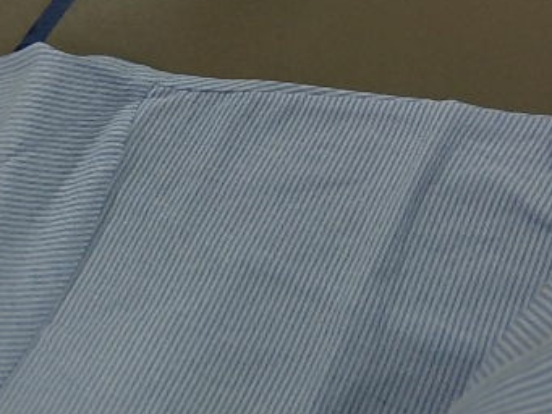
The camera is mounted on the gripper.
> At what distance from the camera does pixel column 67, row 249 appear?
That's 30.4 centimeters.
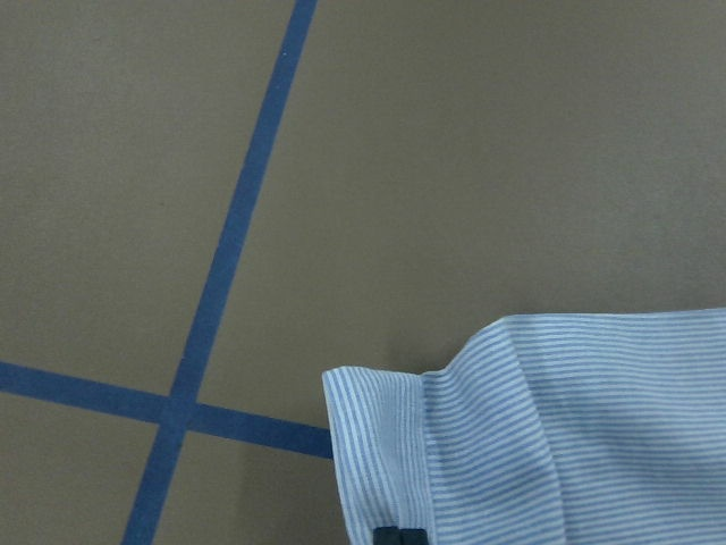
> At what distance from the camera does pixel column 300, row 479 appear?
That's 18.3 centimeters.
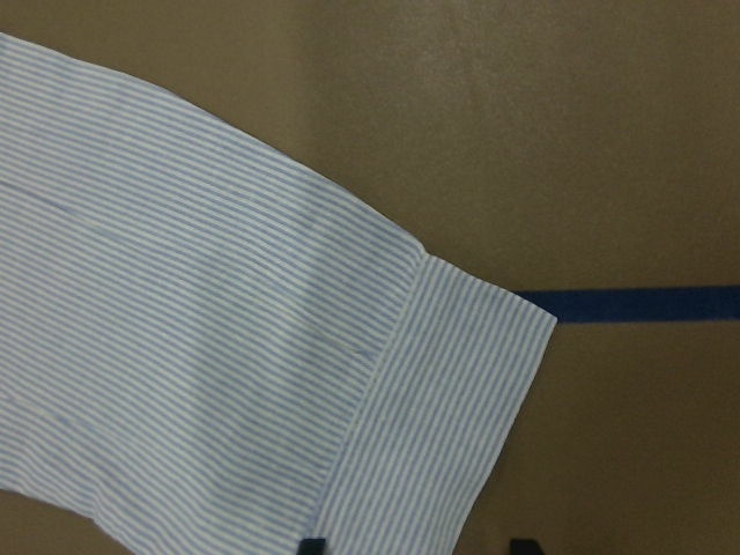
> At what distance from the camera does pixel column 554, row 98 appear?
That's 16.4 centimeters.
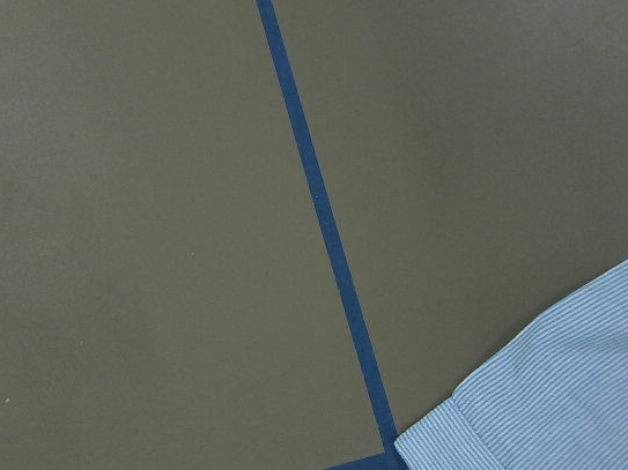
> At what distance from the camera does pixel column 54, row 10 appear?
That's 38.3 centimeters.
